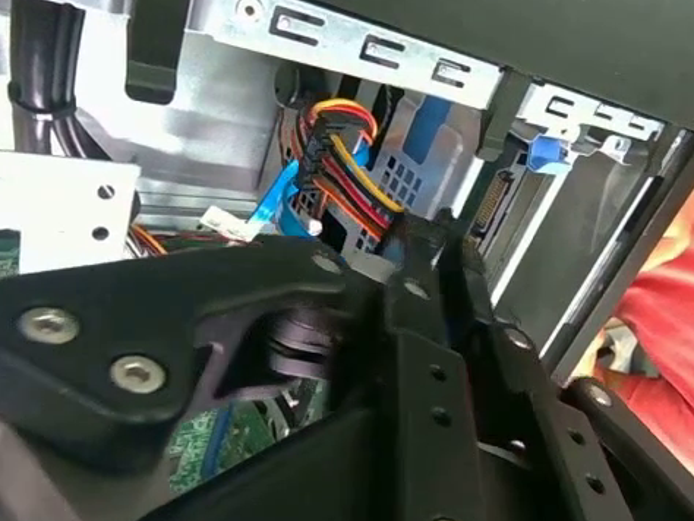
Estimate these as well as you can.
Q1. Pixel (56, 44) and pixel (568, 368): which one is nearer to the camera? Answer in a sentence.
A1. Of pixel (56, 44) and pixel (568, 368), nearest the camera position is pixel (56, 44).

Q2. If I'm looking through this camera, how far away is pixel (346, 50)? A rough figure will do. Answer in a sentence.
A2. The image puts pixel (346, 50) at a depth of 13 centimeters.

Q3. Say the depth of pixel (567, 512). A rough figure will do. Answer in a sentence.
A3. From where the picture was taken, pixel (567, 512) is about 7 centimeters away.

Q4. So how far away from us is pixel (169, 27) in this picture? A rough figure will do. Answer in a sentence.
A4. Pixel (169, 27) has a depth from the camera of 11 centimeters.

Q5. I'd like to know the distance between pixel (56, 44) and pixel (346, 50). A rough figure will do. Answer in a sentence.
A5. The segment joining pixel (56, 44) and pixel (346, 50) has a length of 6 centimeters.

